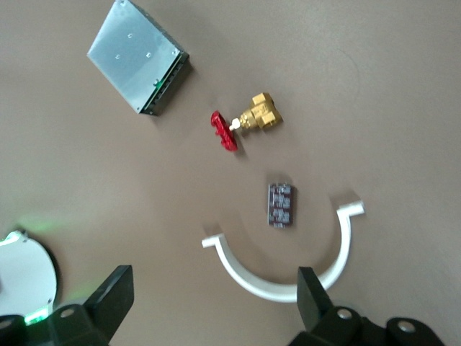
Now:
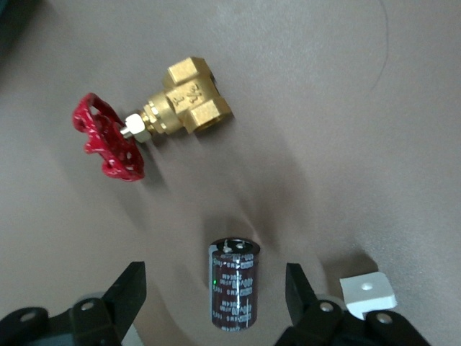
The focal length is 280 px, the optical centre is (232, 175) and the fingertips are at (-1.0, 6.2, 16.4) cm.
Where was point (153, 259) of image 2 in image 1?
[237, 195]
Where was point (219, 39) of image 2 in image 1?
[276, 83]
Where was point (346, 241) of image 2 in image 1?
[342, 185]
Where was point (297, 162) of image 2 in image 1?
[315, 143]
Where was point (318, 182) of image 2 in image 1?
[326, 154]
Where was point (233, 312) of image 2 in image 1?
[279, 216]
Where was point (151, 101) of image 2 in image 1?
[244, 113]
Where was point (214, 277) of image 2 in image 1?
[270, 198]
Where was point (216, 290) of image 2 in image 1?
[271, 205]
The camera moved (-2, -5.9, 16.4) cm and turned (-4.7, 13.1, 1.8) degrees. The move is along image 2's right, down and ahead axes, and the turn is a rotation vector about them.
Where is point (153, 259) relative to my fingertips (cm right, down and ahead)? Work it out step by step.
Match in image 1: (237, 195)
Lens distortion: small
With the camera's turn undone = (237, 195) rotated by (4.7, -13.1, -1.8) degrees = (172, 173)
Disparity in y = 173 - 259 = -86 px
Pixels from centre = 173 - 175 = -2 px
Depth = (focal length * move down - pixels from centre * move ahead) / disparity = (280 * (-5.9) - (-2) * 16.4) / (-86) = (-1652 - (-32.8)) / (-86) = -1619.2 / (-86) = 18.8 cm
Right of the camera = (x - centre x) * depth / focal length = (153 - 232) * 18.8 / 280 = -5.3 cm
Down from the camera = (y - centre y) * depth / focal length = (259 - 175) * 18.8 / 280 = 5.6 cm
Offset = (right, down, depth) - fingertips = (-5.3, 5.6, 18.8) - (-1.0, 6.2, 16.4) = (-4.3, -0.6, 2.4) cm
If I closed now, would that point be between the fingertips? no
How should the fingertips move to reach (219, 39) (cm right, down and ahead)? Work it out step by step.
Match in image 1: (276, 83)
Lens distortion: small
With the camera's turn undone = (276, 83) rotated by (4.7, -13.1, -1.8) degrees = (209, 57)
Disparity in y = 57 - 39 = 18 px
Pixels from centre = 57 - 175 = -118 px
Depth = (focal length * move down - pixels from centre * move ahead) / disparity = (280 * (-5.9) - (-118) * 16.4) / 18 = (-1652 - (-1935.2)) / 18 = 283.2 / 18 = 15.7 cm
Right of the camera = (x - centre x) * depth / focal length = (219 - 232) * 15.7 / 280 = -0.7 cm
Down from the camera = (y - centre y) * depth / focal length = (39 - 175) * 15.7 / 280 = -7.6 cm
Offset = (right, down, depth) - fingertips = (-0.7, -7.6, 15.7) - (-1.0, 6.2, 16.4) = (0.3, -13.8, -0.7) cm
If I closed now, would that point be between the fingertips? no
